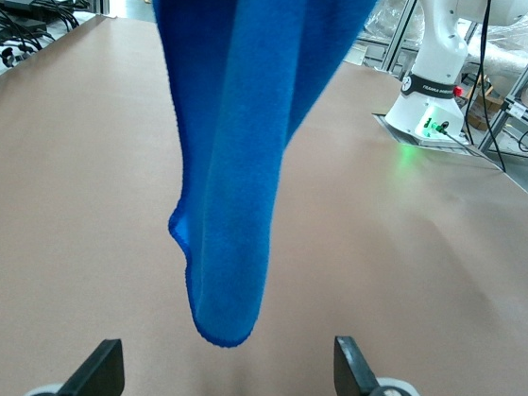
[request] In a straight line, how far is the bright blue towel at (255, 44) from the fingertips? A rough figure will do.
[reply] ~0.13 m
